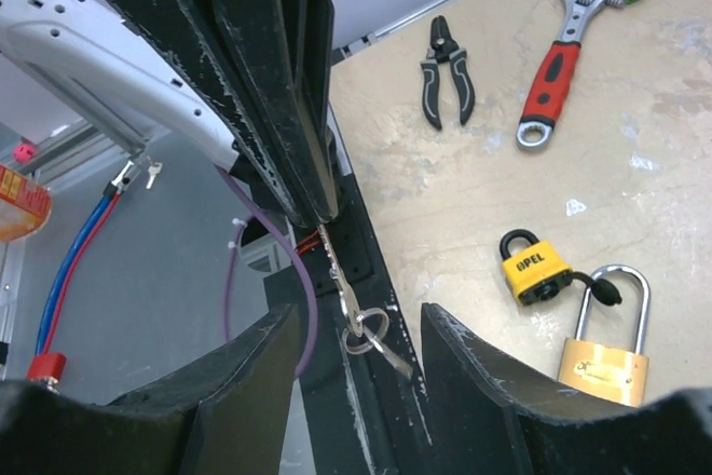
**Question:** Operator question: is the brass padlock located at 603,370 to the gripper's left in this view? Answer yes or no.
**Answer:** No

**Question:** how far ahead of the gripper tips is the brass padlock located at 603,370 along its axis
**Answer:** Something like 0.077 meters.

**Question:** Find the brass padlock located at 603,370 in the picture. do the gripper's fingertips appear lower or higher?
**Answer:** In the picture, the gripper's fingertips appear higher than the brass padlock located at 603,370.

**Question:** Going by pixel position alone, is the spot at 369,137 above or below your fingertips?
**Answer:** The spot at 369,137 appears above the fingertips in the camera image.

